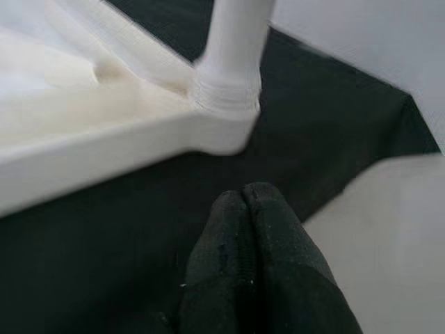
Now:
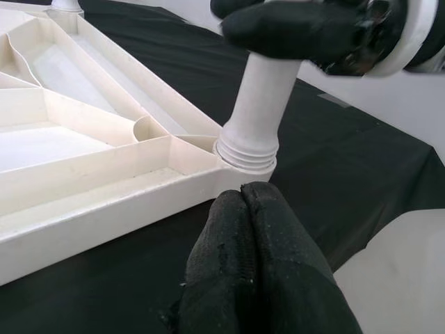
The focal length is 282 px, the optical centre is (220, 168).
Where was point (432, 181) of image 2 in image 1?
[406, 131]
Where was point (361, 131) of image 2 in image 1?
[339, 79]
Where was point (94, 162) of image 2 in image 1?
[43, 104]
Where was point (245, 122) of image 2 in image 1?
[220, 54]
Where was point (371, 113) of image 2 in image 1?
[349, 63]
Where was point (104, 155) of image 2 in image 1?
[55, 95]
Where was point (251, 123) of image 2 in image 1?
[227, 55]
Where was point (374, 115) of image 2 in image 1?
[352, 64]
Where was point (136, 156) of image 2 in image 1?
[95, 99]
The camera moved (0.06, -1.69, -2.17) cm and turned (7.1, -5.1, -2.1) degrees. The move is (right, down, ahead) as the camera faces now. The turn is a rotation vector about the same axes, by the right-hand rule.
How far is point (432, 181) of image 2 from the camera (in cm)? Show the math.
In image 1: (406, 131)
Lens distortion: too large to triangulate
Depth ≈ 45.0 cm
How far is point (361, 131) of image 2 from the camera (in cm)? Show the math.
In image 1: (339, 79)
Lens distortion: small
With the camera's turn undone = (339, 79) rotated by (-7.1, 5.1, 2.1) degrees = (368, 118)
Parallax in y = 118 − 131 = -13 px
Pixels from centre = 118 − 168 = -50 px
Depth = (focal length × move down − pixels from centre × move ahead) / parallax = (282 × (-1.69) − (-50) × (-2.17)) / (-13) = (-476.58 − 108.5) / (-13) = -585.08 / (-13) = 45.0 cm
